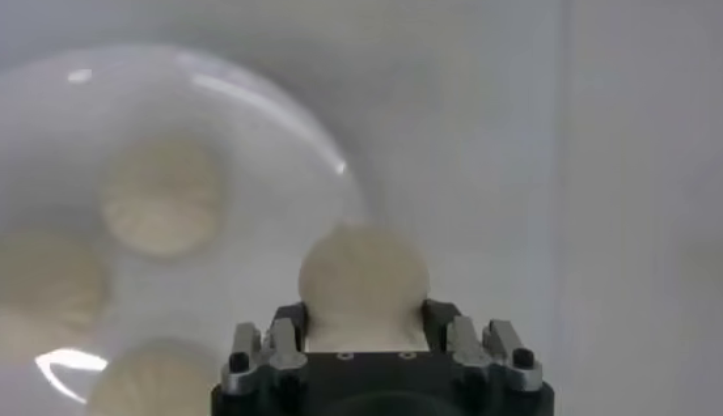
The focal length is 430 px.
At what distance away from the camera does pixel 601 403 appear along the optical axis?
45.0cm

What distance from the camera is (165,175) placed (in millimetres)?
301

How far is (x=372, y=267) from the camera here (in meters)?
0.226

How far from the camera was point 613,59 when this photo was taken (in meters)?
0.460

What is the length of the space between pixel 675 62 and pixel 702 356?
336 millimetres

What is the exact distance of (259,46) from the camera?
1.085 ft

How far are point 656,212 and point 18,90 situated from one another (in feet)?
1.919

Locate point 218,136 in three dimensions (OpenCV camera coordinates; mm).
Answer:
(-104, -52, 309)

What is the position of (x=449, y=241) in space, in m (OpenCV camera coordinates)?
(0.079, 0.030, 0.388)

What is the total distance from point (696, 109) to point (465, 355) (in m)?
0.516

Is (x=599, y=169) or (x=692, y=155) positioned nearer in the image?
(x=599, y=169)

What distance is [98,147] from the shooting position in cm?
28.4

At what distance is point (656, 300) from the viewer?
478mm

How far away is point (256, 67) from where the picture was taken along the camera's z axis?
329mm

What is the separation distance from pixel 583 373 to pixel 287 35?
0.429m

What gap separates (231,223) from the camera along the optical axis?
317 mm

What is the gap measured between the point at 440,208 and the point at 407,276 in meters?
0.169

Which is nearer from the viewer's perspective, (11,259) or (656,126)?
(11,259)

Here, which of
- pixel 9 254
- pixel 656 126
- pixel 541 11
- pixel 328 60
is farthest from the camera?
pixel 656 126

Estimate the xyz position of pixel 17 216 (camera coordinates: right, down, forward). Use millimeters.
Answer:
(-222, 6, 268)

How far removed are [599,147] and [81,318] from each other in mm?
486

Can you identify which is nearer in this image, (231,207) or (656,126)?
(231,207)

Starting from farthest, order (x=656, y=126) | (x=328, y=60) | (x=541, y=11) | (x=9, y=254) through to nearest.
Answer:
1. (x=656, y=126)
2. (x=541, y=11)
3. (x=328, y=60)
4. (x=9, y=254)
